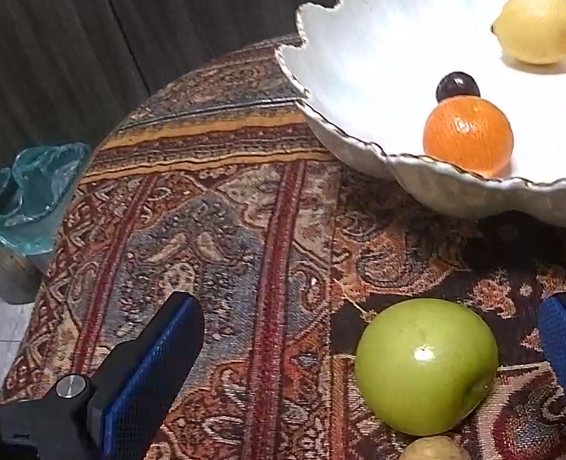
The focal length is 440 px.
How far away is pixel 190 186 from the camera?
10.93 inches

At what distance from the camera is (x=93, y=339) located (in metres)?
0.21

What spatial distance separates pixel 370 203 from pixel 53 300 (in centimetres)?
20.0

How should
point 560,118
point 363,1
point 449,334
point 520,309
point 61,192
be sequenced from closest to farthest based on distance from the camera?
point 449,334 → point 520,309 → point 560,118 → point 363,1 → point 61,192

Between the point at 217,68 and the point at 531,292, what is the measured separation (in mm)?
341

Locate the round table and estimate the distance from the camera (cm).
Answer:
[235,232], 23.6 cm

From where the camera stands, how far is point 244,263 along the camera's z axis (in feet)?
0.73

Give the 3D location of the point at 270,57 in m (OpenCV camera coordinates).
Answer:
(-0.015, -0.157, 0.380)

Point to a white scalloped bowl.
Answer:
(348, 48)

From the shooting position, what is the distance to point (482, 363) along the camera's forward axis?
12.3 centimetres

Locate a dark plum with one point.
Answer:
(456, 85)

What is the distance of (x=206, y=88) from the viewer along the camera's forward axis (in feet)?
1.21

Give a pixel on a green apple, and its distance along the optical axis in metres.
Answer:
(426, 365), 0.122 metres

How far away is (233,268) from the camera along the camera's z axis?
0.22 metres

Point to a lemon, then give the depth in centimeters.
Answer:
(538, 27), 22.2 centimeters

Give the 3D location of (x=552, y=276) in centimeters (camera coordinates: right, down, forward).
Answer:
(11.6, 2.4, 16.5)

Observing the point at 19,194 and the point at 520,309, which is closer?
the point at 520,309

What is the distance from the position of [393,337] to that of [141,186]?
0.718 feet

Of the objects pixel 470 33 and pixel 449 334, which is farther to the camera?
pixel 470 33

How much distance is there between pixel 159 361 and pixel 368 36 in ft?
0.90

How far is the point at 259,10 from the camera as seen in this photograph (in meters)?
0.69

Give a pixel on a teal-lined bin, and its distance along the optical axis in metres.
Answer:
(23,208), 0.861 metres

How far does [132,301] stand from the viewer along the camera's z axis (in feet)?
0.74
